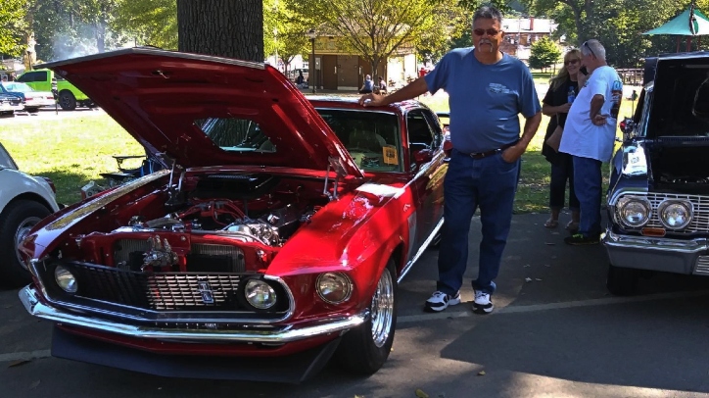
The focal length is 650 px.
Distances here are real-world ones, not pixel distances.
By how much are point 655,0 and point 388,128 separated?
53.5 m

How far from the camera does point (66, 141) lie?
14859 millimetres

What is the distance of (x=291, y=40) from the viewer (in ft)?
105

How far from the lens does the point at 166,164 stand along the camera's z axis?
4.55 m

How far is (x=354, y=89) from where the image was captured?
42.8 meters

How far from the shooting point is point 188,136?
4.45 m

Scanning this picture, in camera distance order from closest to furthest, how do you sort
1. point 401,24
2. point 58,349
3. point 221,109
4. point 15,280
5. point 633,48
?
point 58,349
point 221,109
point 15,280
point 401,24
point 633,48

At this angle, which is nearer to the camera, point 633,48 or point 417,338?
point 417,338

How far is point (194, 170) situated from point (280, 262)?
1.77 meters

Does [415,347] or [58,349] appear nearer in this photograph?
[58,349]

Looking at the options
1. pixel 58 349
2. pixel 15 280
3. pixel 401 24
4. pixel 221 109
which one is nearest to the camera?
pixel 58 349

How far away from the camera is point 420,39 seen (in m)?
28.3

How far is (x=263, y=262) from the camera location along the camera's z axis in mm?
3258

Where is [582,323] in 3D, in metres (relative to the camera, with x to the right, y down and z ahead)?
(1.56, 0.85, 4.43)

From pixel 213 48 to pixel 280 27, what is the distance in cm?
2567

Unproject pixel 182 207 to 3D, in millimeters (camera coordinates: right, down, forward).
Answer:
(-1113, 54, 4191)

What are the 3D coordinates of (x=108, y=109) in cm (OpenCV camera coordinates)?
(-154, -56, 405)

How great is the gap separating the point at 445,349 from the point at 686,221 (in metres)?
1.77

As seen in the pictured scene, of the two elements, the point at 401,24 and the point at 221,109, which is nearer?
the point at 221,109

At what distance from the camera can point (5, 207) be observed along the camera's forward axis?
16.5ft

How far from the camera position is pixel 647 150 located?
5172mm

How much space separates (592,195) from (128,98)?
13.2 feet

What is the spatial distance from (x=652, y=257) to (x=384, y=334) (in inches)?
72.4
